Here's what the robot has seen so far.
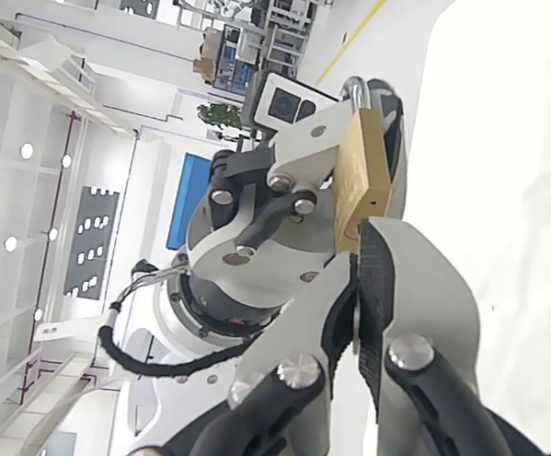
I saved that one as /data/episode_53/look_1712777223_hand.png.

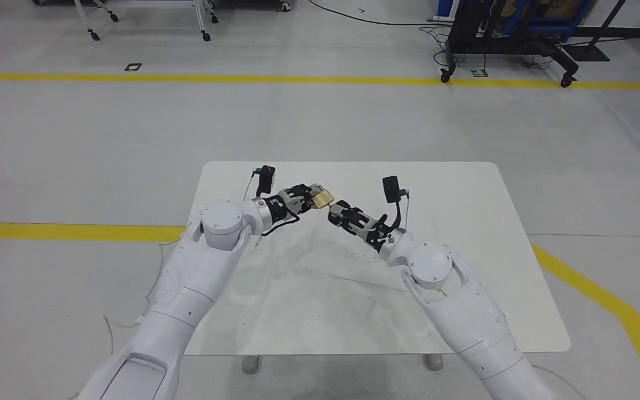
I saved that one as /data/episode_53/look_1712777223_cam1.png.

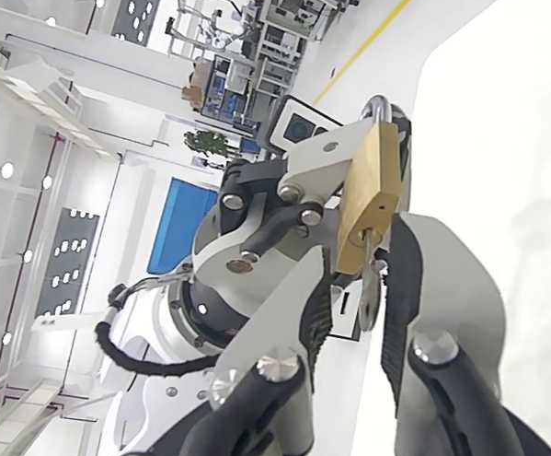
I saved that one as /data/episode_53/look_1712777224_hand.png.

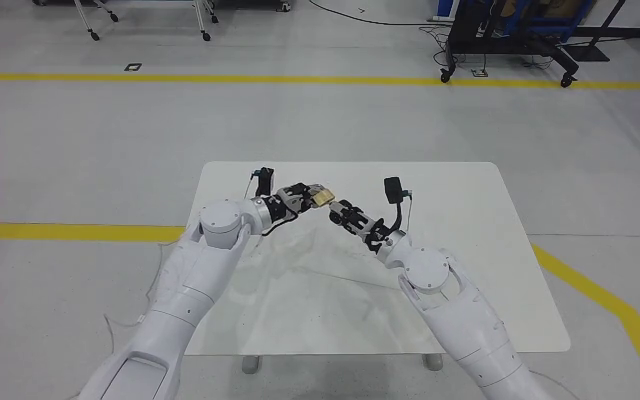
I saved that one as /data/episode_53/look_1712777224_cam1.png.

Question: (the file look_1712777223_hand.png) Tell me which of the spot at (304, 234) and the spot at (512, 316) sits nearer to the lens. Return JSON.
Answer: {"result": "spot at (304, 234)"}

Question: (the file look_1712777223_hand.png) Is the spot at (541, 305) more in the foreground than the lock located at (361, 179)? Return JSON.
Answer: {"result": false}

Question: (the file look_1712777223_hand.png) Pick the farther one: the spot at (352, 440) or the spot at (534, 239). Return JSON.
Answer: {"result": "spot at (352, 440)"}

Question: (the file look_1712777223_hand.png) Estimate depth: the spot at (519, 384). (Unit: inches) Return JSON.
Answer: {"result_in": 13.0}

